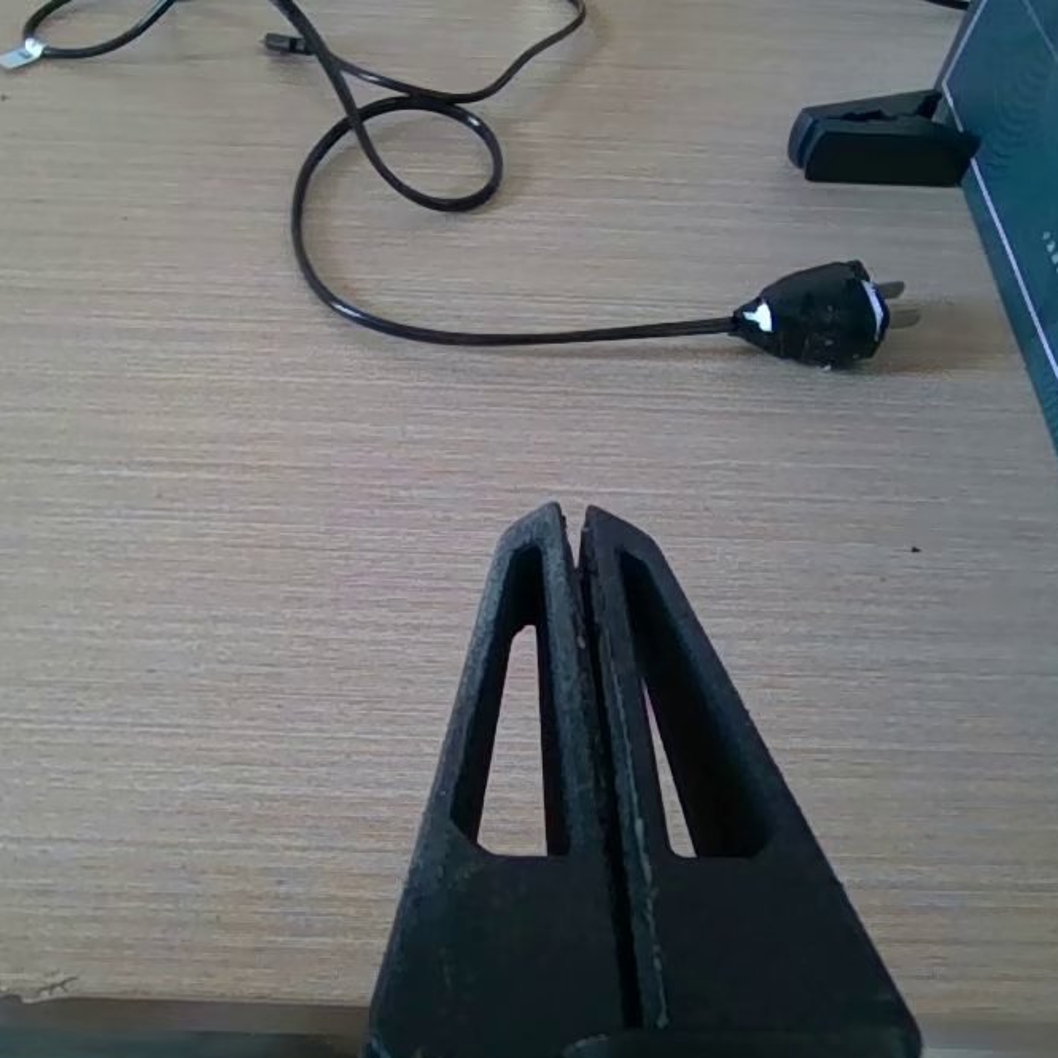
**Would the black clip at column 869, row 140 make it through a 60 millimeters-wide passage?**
yes

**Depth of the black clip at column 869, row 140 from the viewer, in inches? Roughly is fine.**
Looks like 14 inches.

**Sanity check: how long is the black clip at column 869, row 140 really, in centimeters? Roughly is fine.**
It's 6 centimeters long.

